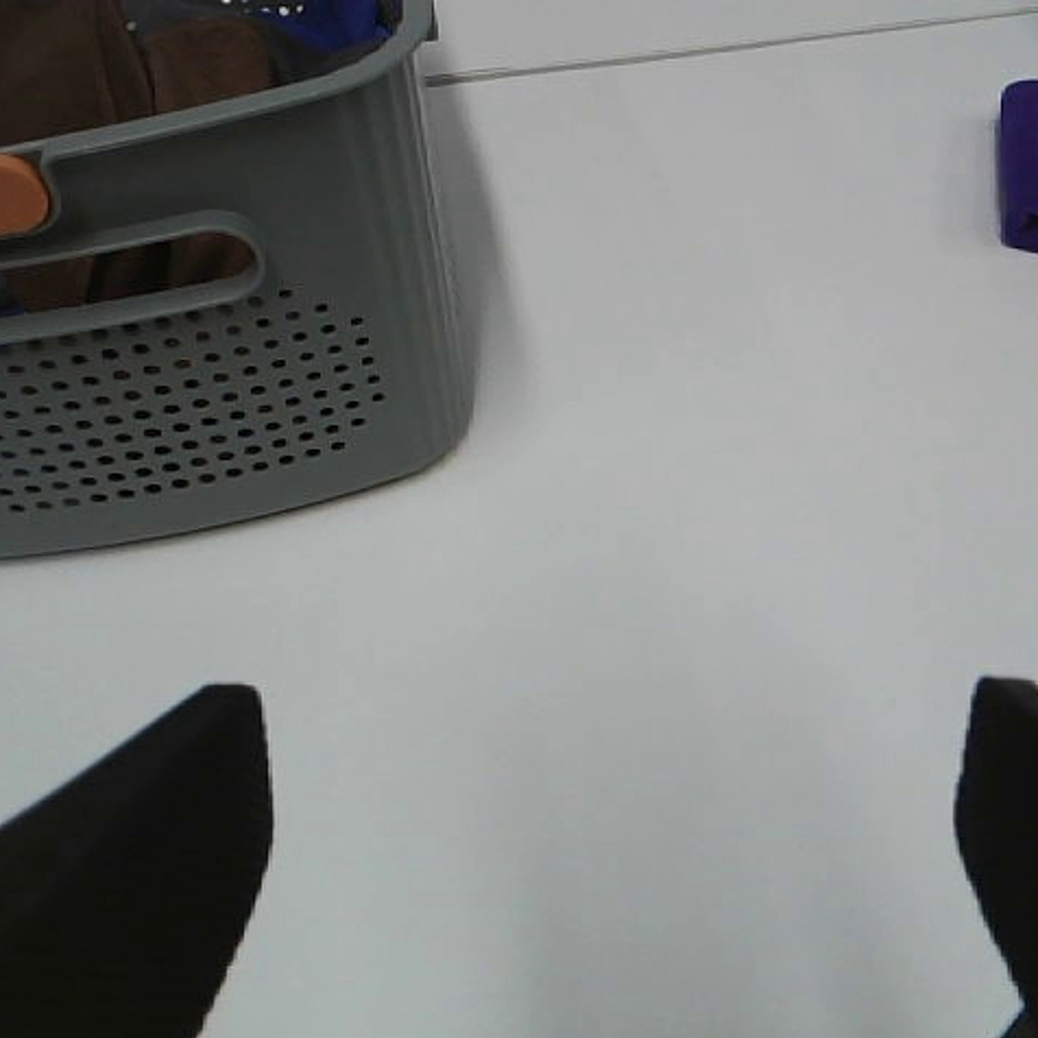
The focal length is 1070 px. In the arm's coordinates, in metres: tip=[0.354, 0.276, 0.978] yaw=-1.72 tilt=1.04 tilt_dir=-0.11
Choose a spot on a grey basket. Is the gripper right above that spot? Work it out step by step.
Grey basket: at (206, 369)
Going straight down, the gripper lands: below the picture
Gap right in the picture ~ -0.147 m
Gap up in the picture ~ 0.211 m
Picture right, in the arm's axes = (cos(yaw), sin(yaw)) = (cos(-1.72), sin(-1.72)) = (-0.149, -0.989)
Picture up, in the arm's axes = (-sin(yaw), cos(yaw)) = (0.989, -0.149)
Move = gap right * picture right + gap up * picture up = -0.147 * (-0.149, -0.989) + 0.211 * (0.989, -0.149) = (0.231, 0.114) m
Goal = tip + move = (0.354, 0.276) + (0.231, 0.114) = (0.585, 0.390) m
Length of the move = sqrt(0.231**2 + 0.114**2) = 0.258 m
Lined up (within 0.02 m)? 0.258 >= 0.02, so no
